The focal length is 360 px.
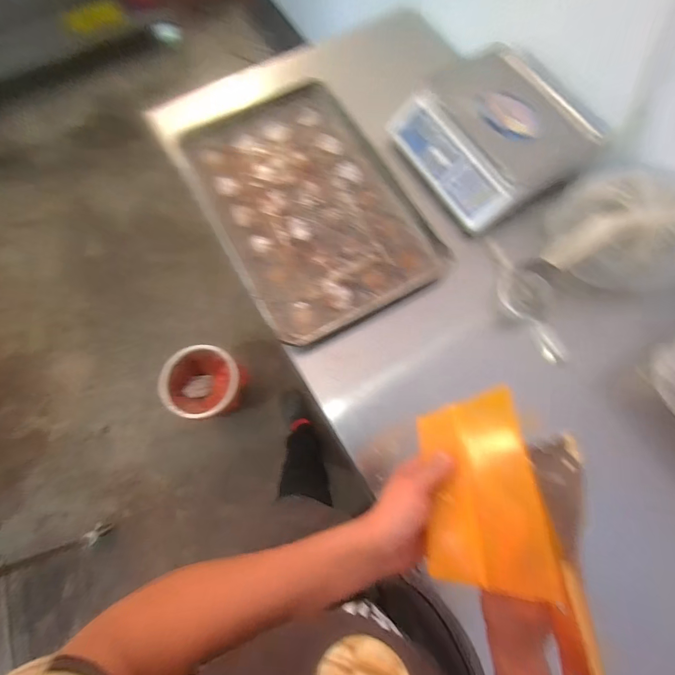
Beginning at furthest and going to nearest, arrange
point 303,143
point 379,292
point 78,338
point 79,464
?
point 78,338 → point 79,464 → point 303,143 → point 379,292

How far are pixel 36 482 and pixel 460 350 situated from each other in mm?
1638

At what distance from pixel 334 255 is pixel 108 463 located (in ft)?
4.162

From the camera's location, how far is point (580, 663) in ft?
0.846

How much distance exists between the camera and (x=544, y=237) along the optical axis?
781 millimetres

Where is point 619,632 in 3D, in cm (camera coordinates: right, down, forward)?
(58.6, 61.4, 74.5)

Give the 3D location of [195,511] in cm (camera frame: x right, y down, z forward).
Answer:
(-55.5, 68.1, 140.2)

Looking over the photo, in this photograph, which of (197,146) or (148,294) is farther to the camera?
(148,294)

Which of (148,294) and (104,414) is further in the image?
(148,294)

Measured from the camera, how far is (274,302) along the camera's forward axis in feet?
2.448

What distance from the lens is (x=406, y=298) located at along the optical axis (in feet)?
2.509

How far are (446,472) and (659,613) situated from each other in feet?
2.412

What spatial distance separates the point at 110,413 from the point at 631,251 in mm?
1751

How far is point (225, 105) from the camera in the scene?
0.858m

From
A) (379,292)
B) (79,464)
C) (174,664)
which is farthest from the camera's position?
(79,464)

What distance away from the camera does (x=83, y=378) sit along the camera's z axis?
1497 mm

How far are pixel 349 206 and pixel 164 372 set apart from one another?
85.2 centimetres

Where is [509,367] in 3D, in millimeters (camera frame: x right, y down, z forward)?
(369, 65, 770)

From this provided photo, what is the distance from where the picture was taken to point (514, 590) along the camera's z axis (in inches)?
11.88

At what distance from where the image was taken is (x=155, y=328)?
62.01 inches

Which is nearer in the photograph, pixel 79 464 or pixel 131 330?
pixel 79 464

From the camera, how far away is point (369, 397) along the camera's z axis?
764 mm

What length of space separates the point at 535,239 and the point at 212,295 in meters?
1.355
